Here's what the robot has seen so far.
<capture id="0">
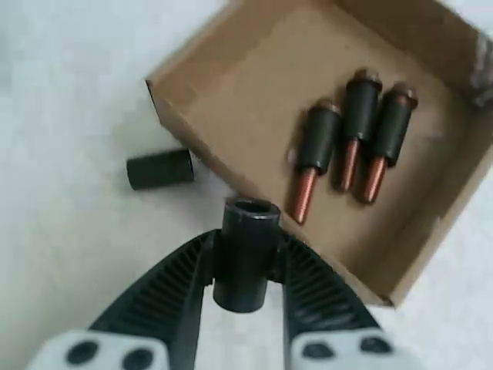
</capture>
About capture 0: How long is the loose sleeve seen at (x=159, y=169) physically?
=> About 36 mm.
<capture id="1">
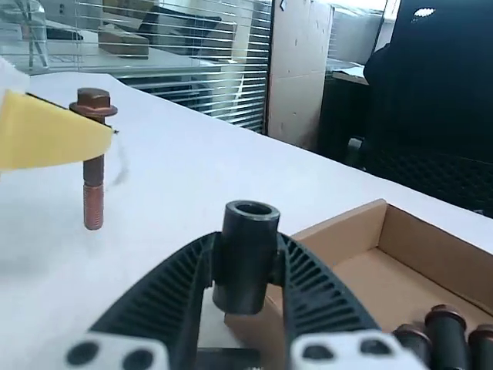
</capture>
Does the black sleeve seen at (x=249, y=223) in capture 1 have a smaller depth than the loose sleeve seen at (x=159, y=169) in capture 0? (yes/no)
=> Yes.
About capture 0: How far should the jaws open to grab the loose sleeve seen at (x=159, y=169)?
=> About 19 mm.
